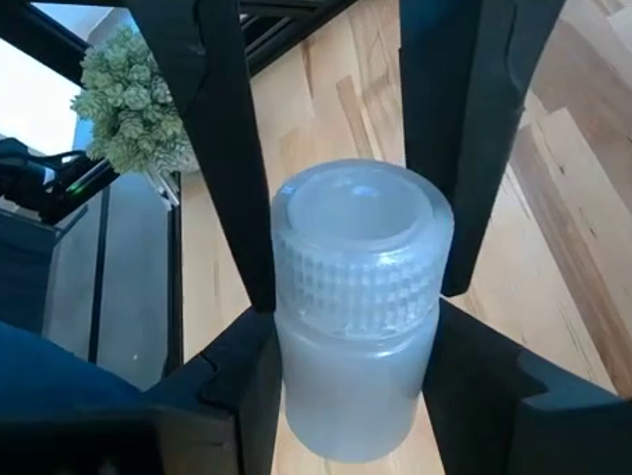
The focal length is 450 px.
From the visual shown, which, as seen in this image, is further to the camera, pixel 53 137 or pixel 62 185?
pixel 53 137

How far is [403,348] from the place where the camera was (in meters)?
0.083

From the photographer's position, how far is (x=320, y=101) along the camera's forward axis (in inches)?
16.67

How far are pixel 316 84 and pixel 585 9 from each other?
0.225 metres

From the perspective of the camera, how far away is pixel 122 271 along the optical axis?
2081 mm

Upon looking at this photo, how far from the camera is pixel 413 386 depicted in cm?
9.3

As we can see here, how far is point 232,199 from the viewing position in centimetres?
7.7

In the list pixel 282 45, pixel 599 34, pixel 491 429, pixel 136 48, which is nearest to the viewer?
pixel 491 429

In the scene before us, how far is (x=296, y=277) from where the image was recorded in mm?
78

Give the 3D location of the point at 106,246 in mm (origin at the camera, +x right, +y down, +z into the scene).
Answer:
(-1046, 45, 2230)

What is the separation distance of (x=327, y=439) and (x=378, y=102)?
32.8 cm

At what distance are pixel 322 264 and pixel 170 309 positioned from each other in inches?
15.99

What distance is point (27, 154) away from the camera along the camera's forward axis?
0.604 metres

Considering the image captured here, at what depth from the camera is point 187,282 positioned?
445mm

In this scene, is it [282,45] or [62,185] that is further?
[62,185]

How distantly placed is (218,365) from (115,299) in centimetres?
217.1

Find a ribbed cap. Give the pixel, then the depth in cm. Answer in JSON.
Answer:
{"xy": [359, 298], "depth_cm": 7.5}

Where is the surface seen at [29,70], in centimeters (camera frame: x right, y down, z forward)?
(-171.2, -99.6, 263.9)
